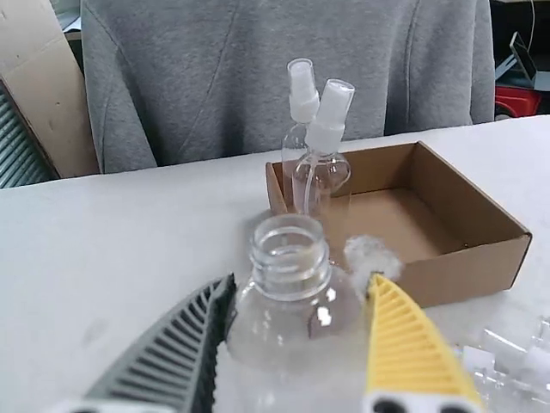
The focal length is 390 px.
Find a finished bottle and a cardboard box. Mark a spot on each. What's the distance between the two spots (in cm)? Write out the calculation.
Finished bottle: pixel (321, 175), depth: about 25.9 cm
Cardboard box: pixel (407, 185), depth: about 39.2 cm
Difference in the image plane: about 10.2 cm
Depth difference = 39.2 - 25.9 = 13.3 cm
Straight-line distance = sqrt(difference in the image plane^2 + depth difference^2) = sqrt(10.2^2 + 13.3^2) = 16.8 cm
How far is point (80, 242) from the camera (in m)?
0.358
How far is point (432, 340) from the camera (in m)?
0.094
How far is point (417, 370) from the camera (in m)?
0.087
